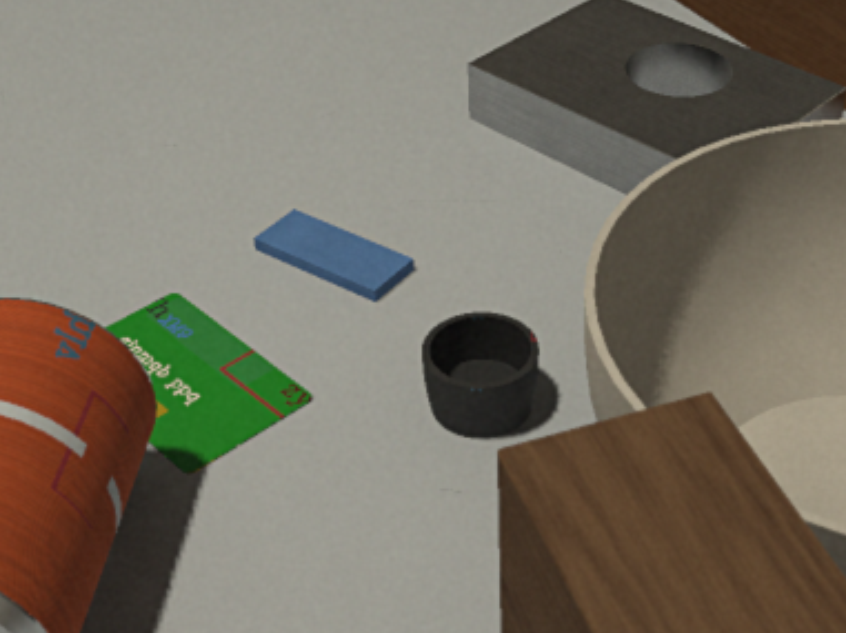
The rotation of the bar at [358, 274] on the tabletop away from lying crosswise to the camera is 37°.
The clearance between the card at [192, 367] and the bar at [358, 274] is 4 centimeters.
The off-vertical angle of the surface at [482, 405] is 3°.
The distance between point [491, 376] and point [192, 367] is 11 centimeters.
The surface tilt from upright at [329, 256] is 89°.
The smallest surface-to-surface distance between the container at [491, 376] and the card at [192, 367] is 4 centimeters.
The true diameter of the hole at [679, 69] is 5 centimeters.
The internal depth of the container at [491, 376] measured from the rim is 2 centimeters.
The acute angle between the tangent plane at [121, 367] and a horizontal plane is 60°.
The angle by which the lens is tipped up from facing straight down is 51°.
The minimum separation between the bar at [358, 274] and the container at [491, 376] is 5 centimeters.
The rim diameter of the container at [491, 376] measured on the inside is 3 centimeters.
